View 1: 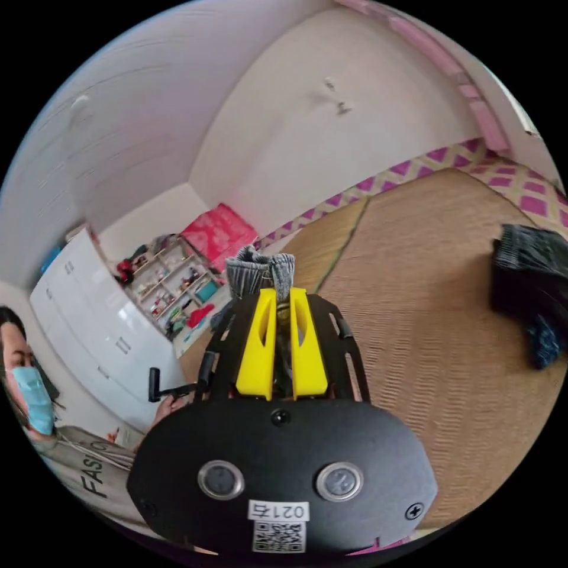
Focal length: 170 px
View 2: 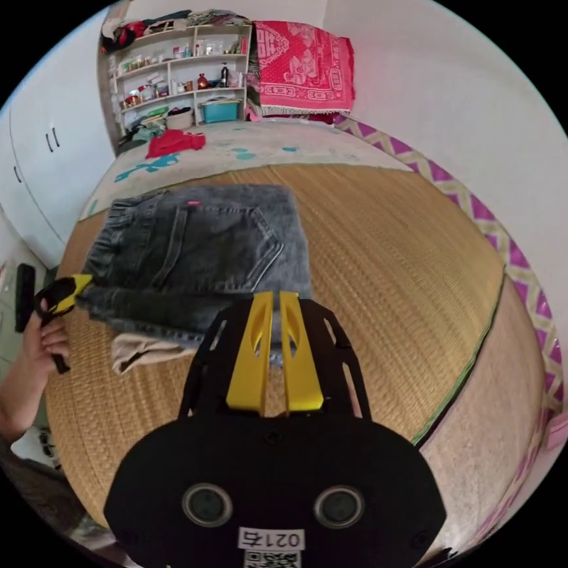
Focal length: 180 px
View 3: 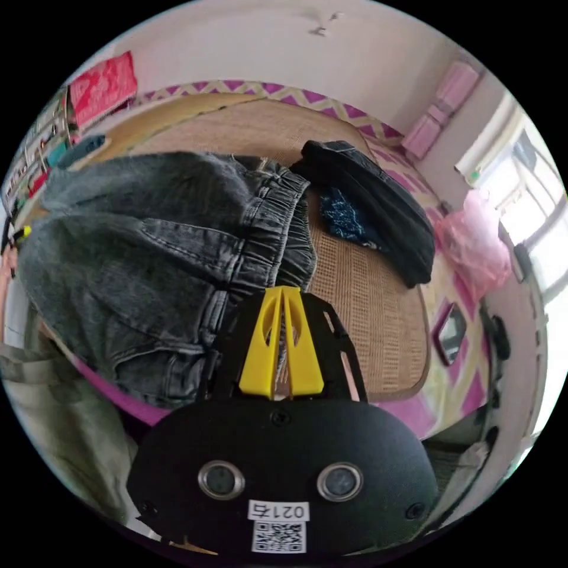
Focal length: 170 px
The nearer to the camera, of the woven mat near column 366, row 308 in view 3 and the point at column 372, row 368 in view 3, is the point at column 372, row 368 in view 3.
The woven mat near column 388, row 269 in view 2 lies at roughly 0.63 metres from the camera.
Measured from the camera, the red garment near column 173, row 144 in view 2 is 1.12 metres away.
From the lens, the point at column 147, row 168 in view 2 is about 0.95 metres away.
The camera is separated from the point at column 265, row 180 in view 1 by 2.86 metres.
